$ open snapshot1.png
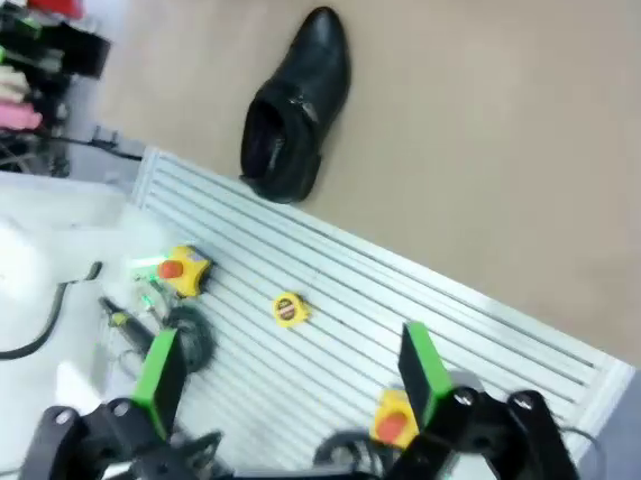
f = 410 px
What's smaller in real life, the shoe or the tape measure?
The tape measure

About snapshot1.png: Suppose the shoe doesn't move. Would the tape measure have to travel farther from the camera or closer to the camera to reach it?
Closer

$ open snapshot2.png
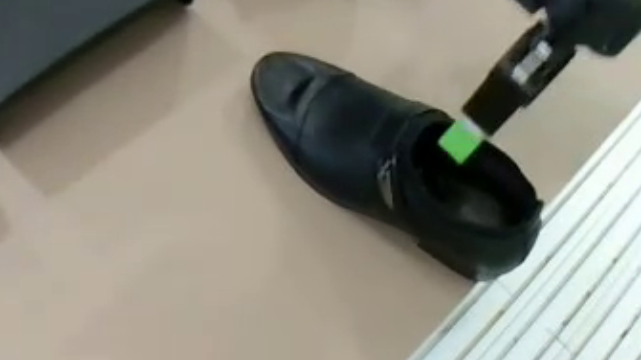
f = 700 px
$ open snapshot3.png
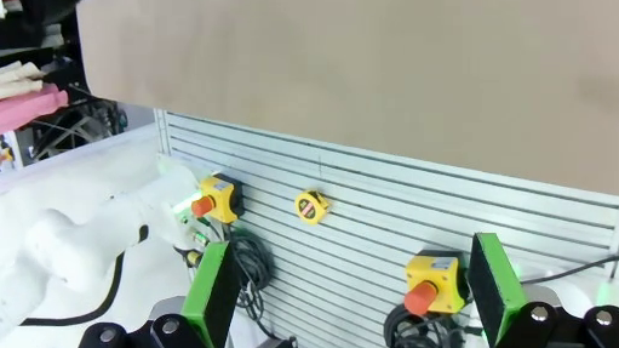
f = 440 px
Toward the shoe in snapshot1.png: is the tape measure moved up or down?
Up

